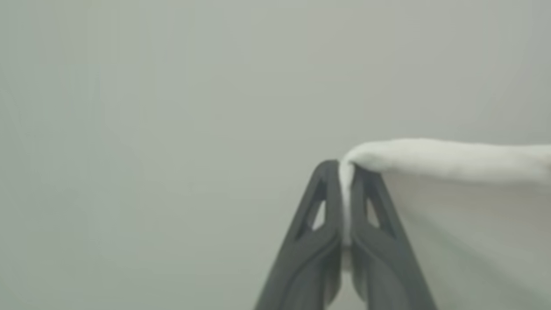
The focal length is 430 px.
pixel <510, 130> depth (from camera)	530 mm
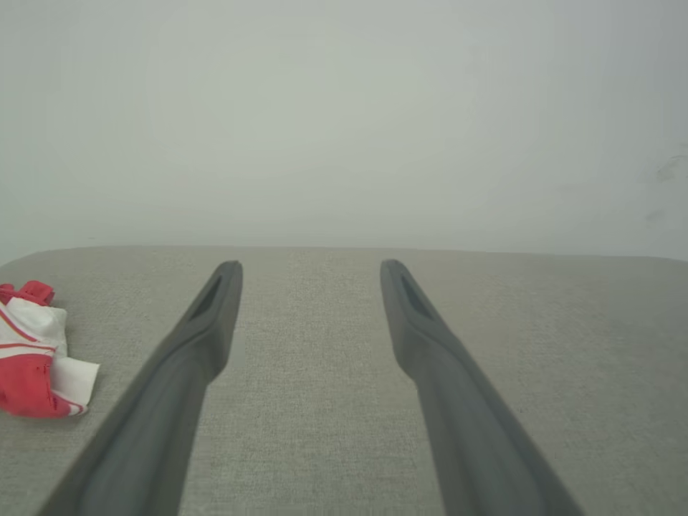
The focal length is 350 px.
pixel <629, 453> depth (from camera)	242 mm
